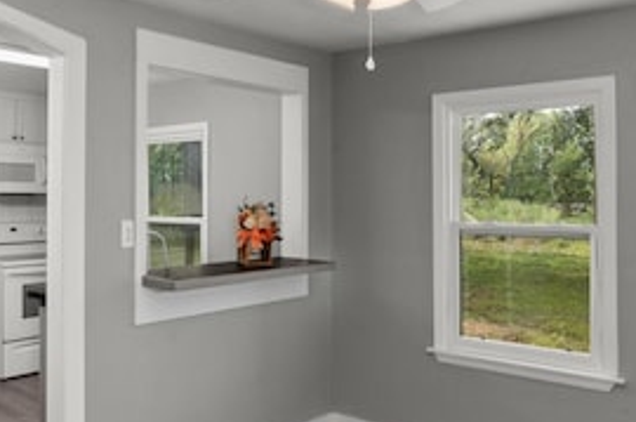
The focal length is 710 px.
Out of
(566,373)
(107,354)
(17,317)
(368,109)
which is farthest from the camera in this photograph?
(17,317)

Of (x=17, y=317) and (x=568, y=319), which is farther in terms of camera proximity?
(x=17, y=317)

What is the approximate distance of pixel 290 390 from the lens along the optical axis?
4199mm

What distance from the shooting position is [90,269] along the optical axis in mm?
3014

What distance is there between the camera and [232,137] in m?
5.11

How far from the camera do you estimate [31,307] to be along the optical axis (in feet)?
17.9

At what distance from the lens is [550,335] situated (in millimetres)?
3803

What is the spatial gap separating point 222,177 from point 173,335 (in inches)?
76.3

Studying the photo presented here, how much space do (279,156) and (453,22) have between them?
5.16ft

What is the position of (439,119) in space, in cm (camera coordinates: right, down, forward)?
(66, -51, 404)

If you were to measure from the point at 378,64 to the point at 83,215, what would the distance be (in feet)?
6.78

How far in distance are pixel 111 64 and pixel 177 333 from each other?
133 cm

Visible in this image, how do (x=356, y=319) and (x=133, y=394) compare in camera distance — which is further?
(x=356, y=319)

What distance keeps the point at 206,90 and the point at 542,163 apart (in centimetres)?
257

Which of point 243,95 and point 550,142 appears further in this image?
point 243,95

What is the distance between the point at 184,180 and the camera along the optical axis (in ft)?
18.0

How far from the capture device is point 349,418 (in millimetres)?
4451

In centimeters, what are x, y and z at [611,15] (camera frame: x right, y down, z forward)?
(137, -93, 351)

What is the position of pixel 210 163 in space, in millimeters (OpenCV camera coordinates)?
(-818, -351, 5240)

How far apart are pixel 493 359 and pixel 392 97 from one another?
1571 mm

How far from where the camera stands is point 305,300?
4.30 m

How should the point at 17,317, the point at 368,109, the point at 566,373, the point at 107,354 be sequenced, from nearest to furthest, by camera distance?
the point at 107,354
the point at 566,373
the point at 368,109
the point at 17,317

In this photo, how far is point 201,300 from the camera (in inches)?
141
